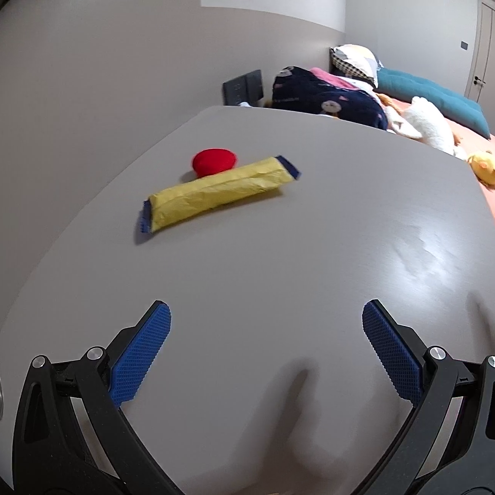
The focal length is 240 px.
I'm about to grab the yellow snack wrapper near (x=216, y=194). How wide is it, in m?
0.031 m.

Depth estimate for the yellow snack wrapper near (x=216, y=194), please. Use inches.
7.8 in.

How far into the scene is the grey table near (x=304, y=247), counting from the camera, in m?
0.181 m.

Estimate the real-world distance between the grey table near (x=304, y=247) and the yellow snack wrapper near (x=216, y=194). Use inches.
3.5 in.

